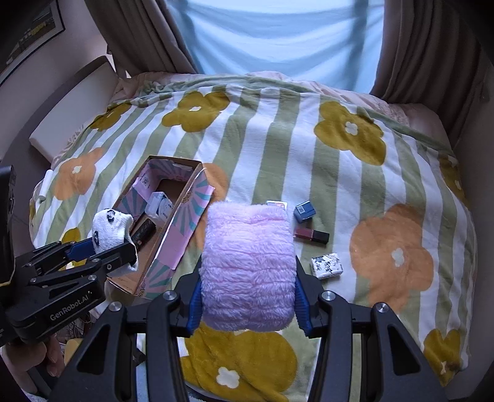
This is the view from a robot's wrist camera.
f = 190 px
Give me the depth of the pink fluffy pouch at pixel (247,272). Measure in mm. 91 mm
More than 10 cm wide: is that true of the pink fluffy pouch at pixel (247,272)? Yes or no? No
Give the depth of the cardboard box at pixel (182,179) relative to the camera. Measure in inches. 18.7 in
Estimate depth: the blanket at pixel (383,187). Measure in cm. 38.2 cm
